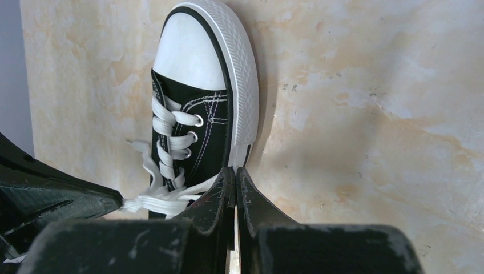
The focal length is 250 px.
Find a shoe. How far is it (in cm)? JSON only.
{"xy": [204, 71], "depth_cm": 15.8}
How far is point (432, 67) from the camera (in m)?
0.12
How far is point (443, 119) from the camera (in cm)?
12.0
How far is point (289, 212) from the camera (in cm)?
17.8
